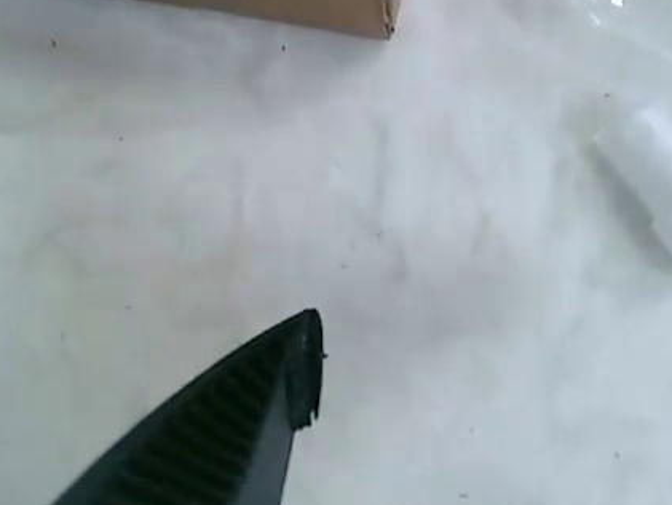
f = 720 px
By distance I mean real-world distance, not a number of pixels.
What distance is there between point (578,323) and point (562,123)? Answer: about 5.2 cm
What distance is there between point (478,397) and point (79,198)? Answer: about 11.4 cm
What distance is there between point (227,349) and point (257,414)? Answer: about 7.6 cm
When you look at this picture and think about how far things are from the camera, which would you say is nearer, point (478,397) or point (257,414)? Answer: point (257,414)
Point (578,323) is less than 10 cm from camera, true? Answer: nope
